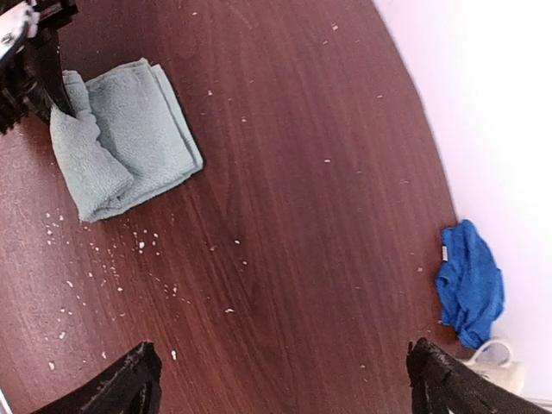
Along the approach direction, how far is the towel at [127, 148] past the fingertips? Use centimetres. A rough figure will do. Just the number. 17
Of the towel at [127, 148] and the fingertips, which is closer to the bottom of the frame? the fingertips
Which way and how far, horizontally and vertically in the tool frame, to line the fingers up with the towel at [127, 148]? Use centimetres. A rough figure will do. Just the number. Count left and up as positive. (14, 4)
